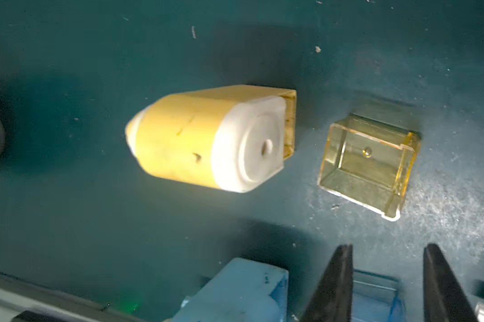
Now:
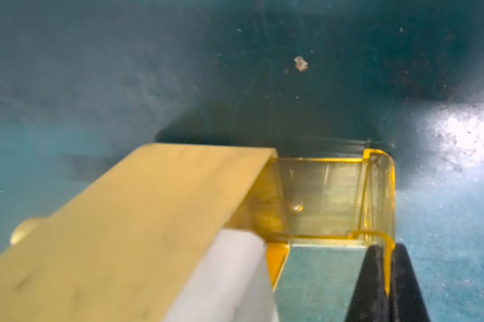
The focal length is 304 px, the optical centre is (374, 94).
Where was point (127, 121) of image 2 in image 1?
[233, 79]
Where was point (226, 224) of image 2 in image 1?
[273, 99]
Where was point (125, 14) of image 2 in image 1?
[249, 31]
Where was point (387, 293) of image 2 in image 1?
on the gripper
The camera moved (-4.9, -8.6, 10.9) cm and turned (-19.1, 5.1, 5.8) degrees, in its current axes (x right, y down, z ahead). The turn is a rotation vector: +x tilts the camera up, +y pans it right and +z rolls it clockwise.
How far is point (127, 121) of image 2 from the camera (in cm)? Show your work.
Same point in image 1: (233, 79)
Lens distortion: small
Without the rotation = (233, 79) rotated by (19.1, -5.1, -5.8) degrees = (181, -13)
Shift in y = -13 − 121 = -134 px
Pixels from centre = -13 − 94 = -107 px
Depth = (focal length × move down − pixels from centre × move ahead) / shift = (304 × (-8.6) − (-107) × 10.9) / (-134) = (-2614.4 − (-1166.3)) / (-134) = -1448.1 / (-134) = 10.8 cm
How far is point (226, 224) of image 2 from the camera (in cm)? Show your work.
Same point in image 1: (273, 99)
Lens distortion: small, but non-square pixels can throw off triangulation
Estimated depth ≈ 7.8 cm
